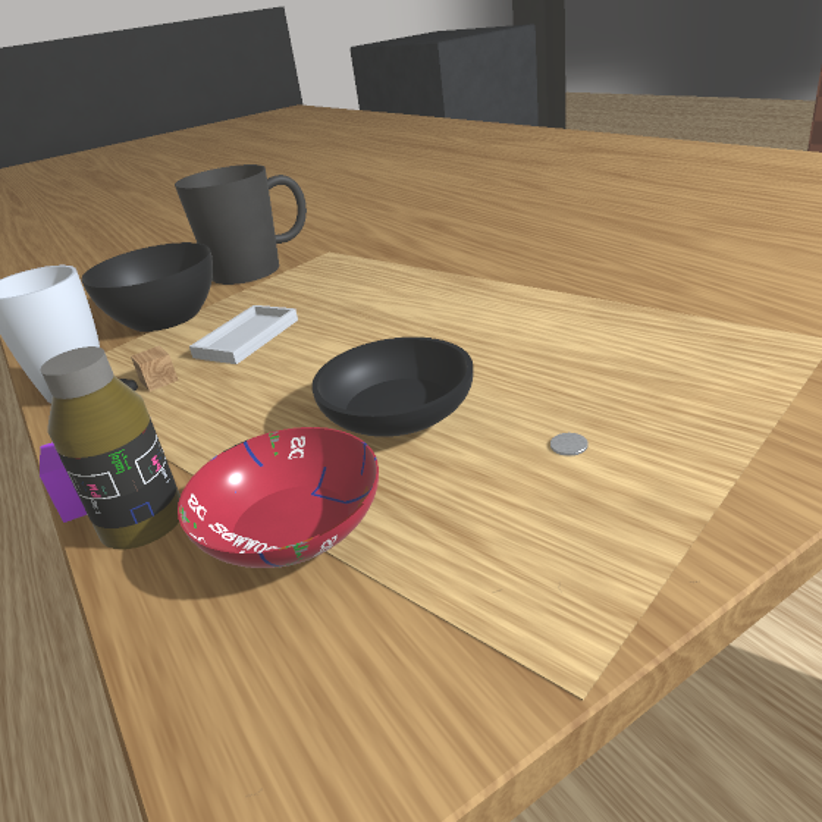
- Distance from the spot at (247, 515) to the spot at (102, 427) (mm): 87
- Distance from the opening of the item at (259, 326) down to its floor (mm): 8
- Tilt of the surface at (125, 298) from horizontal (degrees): 80
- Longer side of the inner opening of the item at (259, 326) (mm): 79
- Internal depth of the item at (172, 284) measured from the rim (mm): 49
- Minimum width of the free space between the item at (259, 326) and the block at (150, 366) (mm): 24
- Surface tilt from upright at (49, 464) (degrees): 88
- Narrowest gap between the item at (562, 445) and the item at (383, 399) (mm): 57
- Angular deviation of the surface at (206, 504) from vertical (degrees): 36
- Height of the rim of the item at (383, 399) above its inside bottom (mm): 23
